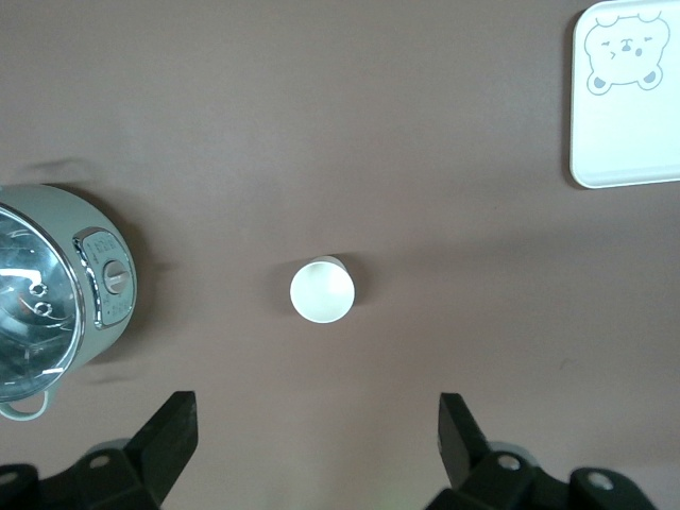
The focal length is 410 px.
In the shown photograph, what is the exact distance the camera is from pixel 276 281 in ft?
1.90

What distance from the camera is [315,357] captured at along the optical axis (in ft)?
1.98

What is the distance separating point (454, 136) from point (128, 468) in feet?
1.71

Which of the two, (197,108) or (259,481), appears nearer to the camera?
(197,108)

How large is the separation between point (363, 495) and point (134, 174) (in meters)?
0.59

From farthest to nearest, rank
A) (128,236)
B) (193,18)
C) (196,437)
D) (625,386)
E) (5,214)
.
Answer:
(625,386), (128,236), (193,18), (5,214), (196,437)

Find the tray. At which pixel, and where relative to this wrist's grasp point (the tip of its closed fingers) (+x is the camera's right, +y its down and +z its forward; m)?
(627, 139), offset (0.379, -0.218, 0.365)

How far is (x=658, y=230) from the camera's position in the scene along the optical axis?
0.56 m

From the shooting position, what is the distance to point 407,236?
0.56 metres

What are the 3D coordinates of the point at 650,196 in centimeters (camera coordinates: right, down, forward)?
(41.3, -8.5, 54.8)

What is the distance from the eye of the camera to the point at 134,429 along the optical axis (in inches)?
24.88

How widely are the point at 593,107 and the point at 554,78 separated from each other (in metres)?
0.06

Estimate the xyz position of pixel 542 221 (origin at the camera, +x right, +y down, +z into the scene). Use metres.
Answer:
(0.270, -0.052, 0.557)

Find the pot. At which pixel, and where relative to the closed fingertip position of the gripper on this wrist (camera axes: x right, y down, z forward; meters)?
(102, 279), offset (-0.271, -0.038, 0.313)

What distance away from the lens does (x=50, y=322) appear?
524 millimetres

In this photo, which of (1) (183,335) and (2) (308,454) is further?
(2) (308,454)

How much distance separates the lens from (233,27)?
1.670 ft

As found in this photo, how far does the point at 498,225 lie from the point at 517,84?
18.1cm

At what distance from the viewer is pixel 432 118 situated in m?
0.53
